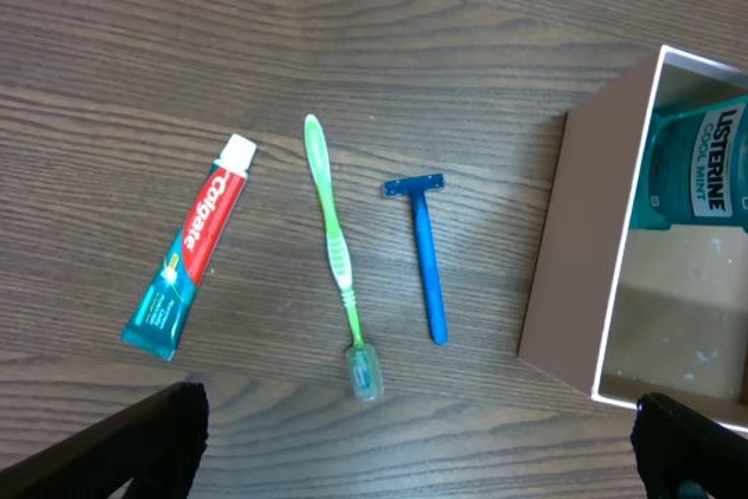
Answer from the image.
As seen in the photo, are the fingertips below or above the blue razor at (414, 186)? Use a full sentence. In the photo, the fingertips are below the blue razor at (414, 186).
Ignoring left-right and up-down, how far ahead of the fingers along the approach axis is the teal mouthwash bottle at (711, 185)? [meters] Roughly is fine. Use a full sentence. The fingertips would draw even with the teal mouthwash bottle at (711, 185) after a forward move of 0.14 meters.
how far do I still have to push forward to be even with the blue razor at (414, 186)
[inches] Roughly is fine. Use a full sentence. The gripper's remaining advance to be level with the blue razor at (414, 186) is 9 inches.
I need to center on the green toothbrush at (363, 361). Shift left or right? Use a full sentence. In the photo, the green toothbrush at (363, 361) is found to the left of the gripper.
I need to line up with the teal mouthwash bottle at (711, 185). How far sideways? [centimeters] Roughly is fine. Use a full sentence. For the fingers to line up with the teal mouthwash bottle at (711, 185), the hand should shift 14 centimeters right.
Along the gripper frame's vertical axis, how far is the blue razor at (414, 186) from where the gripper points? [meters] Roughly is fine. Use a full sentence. The gripper's vertical error to the blue razor at (414, 186), expressed in its own frame, is 0.02 meters down.
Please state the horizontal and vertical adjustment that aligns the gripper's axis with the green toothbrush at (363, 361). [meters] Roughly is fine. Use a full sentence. In the end effector's frame, pointing the fingers straight at the green toothbrush at (363, 361) calls for a shift of 0.03 meters left and 0.11 meters down.
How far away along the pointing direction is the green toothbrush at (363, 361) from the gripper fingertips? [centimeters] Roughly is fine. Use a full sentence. The gripper's remaining advance to be level with the green toothbrush at (363, 361) is 15 centimeters.
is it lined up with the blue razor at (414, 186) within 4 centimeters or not Yes.
